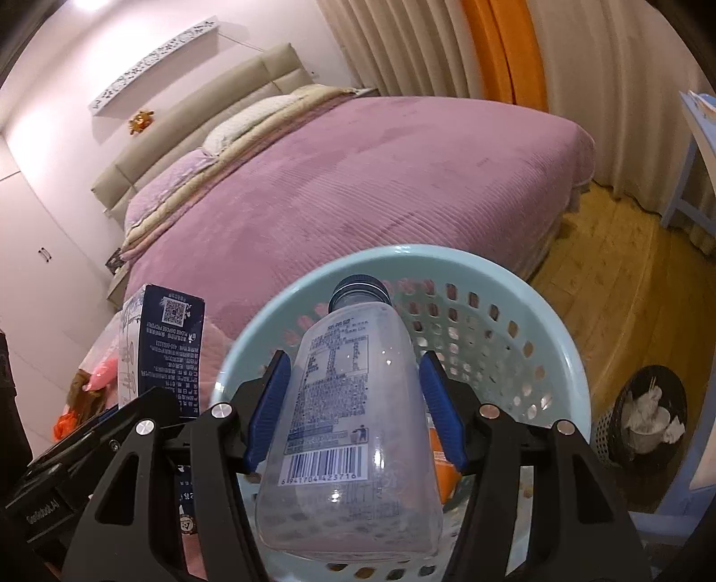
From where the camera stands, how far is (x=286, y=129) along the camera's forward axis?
135.6 cm

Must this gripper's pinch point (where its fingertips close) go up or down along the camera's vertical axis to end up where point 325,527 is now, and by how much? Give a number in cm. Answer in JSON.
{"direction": "down", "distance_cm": 2.8}

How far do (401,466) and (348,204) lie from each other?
0.603 meters

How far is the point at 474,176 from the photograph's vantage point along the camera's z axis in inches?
20.67

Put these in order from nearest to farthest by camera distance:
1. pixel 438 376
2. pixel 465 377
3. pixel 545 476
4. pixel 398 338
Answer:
pixel 545 476 → pixel 438 376 → pixel 398 338 → pixel 465 377

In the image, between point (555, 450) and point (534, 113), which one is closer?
point (555, 450)

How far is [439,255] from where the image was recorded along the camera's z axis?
0.673 ft

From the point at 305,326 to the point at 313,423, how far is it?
0.554ft

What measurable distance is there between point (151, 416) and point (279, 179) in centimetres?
97.1

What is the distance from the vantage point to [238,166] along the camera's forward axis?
51.50 inches

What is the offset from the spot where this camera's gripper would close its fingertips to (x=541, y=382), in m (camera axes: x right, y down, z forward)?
(0.125, 0.026, 0.022)

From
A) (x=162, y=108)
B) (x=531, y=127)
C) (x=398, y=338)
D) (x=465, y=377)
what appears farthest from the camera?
(x=162, y=108)

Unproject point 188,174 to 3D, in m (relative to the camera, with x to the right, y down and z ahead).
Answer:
(-0.942, -0.653, 1.231)

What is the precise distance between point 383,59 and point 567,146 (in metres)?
1.690

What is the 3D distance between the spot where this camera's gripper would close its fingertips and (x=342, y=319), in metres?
0.025

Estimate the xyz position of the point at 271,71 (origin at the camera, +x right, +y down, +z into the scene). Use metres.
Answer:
(-0.657, -1.680, 1.535)

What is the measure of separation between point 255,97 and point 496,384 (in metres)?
2.239

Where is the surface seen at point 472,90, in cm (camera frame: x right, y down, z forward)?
(67.6, -117.6, 119.6)

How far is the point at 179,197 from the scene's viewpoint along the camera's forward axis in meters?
1.222

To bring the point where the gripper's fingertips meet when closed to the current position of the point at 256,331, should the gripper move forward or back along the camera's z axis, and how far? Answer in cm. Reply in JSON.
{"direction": "forward", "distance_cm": 9.8}

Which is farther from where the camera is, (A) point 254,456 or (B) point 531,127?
(B) point 531,127

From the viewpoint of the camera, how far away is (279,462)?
0.080 metres

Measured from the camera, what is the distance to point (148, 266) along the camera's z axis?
3.354 feet

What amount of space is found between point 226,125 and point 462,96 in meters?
1.467

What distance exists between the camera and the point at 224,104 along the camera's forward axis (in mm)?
1498

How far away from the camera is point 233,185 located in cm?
114.6

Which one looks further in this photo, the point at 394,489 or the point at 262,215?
the point at 262,215
